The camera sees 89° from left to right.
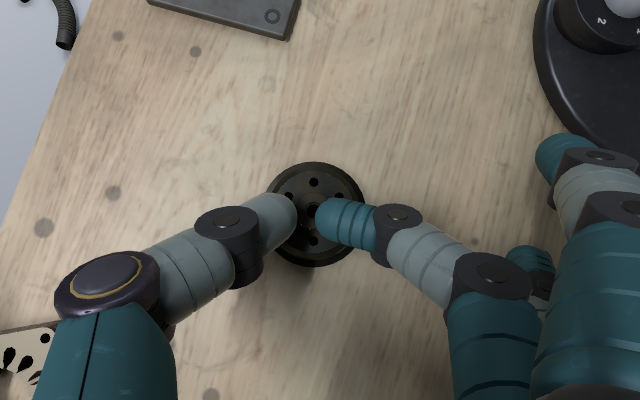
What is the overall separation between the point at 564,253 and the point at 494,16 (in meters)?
0.234

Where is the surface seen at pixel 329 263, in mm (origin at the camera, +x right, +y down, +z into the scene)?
(7, 45, 230)

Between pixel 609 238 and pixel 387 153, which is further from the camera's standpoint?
pixel 387 153

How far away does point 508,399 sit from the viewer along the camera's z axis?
85 millimetres

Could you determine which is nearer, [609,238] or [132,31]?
[609,238]

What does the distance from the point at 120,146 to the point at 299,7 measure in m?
0.171

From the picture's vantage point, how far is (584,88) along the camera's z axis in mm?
231

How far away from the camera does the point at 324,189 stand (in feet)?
0.716

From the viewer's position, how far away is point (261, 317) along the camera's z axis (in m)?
0.227

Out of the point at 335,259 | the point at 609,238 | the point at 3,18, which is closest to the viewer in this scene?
the point at 609,238

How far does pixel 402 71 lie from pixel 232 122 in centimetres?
13.4

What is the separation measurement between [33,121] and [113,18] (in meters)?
1.254

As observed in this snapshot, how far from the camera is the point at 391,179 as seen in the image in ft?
0.788

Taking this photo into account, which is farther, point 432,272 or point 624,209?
point 432,272

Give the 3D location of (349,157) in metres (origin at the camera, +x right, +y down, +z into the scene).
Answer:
(0.022, -0.031, 0.242)

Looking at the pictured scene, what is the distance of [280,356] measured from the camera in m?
0.224

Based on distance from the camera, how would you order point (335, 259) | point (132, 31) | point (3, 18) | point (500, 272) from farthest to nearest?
point (3, 18) → point (132, 31) → point (335, 259) → point (500, 272)

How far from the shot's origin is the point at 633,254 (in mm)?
79

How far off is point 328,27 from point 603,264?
0.238 meters

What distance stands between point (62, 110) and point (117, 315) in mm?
211

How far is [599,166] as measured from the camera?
0.133 m

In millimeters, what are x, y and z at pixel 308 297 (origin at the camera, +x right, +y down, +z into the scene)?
(-8, 68, 229)

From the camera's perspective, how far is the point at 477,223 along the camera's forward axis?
9.35 inches
